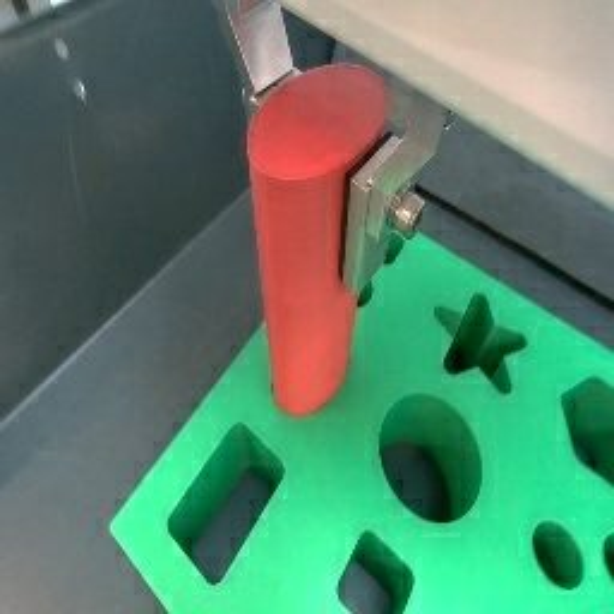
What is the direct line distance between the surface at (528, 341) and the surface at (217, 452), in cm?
Around 19.4cm, point to point.
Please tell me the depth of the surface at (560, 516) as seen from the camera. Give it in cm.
Around 18.2cm.
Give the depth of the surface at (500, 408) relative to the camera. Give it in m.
I'd estimate 0.210m.
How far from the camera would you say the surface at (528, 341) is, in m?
Depth: 0.232m.
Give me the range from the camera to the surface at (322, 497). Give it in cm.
18.6cm from the camera.
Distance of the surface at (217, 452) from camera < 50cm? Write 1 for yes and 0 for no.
1
